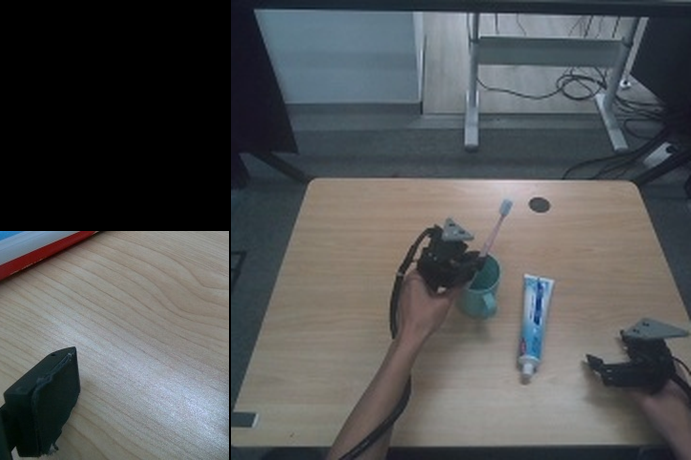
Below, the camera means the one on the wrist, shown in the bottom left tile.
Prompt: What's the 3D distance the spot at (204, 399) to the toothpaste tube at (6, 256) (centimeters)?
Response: That's roughly 13.9 cm.

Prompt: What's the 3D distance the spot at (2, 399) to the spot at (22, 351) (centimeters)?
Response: That's roughly 2.6 cm.

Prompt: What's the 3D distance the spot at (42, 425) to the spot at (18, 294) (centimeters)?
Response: That's roughly 10.5 cm.

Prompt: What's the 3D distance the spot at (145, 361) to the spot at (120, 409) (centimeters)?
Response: That's roughly 2.8 cm.

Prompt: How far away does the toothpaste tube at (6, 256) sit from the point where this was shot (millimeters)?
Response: Approximately 134 mm.

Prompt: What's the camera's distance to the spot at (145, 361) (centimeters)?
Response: Somewhere near 10.9 cm.

